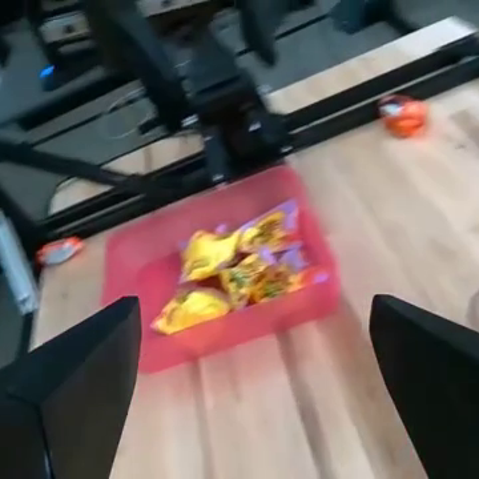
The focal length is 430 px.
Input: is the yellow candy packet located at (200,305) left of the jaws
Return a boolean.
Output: True
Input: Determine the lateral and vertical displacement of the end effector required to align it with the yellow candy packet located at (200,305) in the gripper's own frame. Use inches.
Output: Left: 1.4 inches, down: 7.3 inches
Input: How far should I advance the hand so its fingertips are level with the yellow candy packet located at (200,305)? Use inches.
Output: About 13.1 inches
